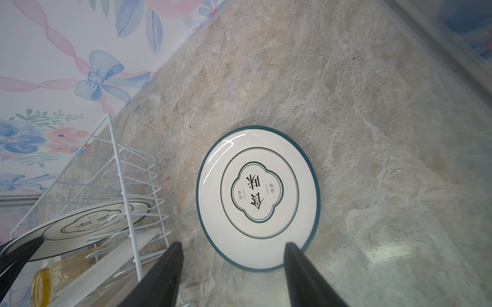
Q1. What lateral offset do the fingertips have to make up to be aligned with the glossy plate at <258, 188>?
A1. right by 3.8 cm

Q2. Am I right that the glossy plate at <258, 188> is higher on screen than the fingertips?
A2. yes

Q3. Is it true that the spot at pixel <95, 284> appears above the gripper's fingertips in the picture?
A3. no

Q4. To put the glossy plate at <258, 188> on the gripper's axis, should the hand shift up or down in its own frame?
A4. down

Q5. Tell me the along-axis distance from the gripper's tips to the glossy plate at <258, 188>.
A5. 13.2 cm

